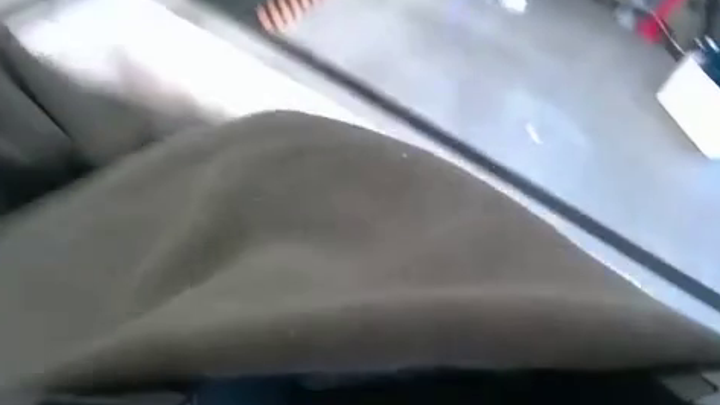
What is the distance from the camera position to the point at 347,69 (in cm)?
185.7

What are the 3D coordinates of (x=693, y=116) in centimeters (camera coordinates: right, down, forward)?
(139.5, -35.9, 206.9)

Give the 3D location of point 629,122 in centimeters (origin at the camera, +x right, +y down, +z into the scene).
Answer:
(113.6, -33.6, 208.8)

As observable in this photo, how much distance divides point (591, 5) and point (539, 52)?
67.2 centimetres

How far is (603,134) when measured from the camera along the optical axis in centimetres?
199.8

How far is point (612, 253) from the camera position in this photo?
1.639 meters

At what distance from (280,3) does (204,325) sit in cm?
209.2

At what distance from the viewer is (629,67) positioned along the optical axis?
2.348 m

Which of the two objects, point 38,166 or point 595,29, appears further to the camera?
point 595,29

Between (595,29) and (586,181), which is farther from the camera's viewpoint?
(595,29)

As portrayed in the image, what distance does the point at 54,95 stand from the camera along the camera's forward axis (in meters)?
0.294

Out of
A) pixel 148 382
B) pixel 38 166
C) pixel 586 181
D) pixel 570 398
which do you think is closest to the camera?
pixel 148 382

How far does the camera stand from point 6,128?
268 millimetres

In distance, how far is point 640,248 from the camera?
1672mm

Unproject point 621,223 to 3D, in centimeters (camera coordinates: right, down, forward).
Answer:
(92.0, 7.3, 172.8)

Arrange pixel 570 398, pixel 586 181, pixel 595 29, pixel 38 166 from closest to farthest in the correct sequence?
pixel 570 398, pixel 38 166, pixel 586 181, pixel 595 29

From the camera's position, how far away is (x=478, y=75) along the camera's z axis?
6.672 ft

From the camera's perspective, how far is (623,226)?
172.0 centimetres

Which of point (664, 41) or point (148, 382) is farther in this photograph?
point (664, 41)

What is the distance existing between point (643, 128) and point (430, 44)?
96.7 centimetres

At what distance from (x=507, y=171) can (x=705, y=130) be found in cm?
95.6

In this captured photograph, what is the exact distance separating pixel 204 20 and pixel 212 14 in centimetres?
4.8

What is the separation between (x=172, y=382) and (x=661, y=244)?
1978 millimetres
